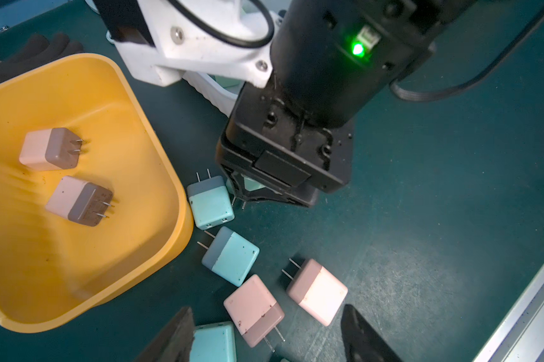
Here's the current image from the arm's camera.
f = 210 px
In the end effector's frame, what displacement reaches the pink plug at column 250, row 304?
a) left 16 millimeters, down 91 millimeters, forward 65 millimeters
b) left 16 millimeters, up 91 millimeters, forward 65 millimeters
a) left 16 millimeters, down 91 millimeters, forward 65 millimeters
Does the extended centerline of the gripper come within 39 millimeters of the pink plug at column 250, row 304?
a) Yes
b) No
b) No
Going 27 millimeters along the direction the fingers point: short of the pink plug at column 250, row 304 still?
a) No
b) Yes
b) Yes
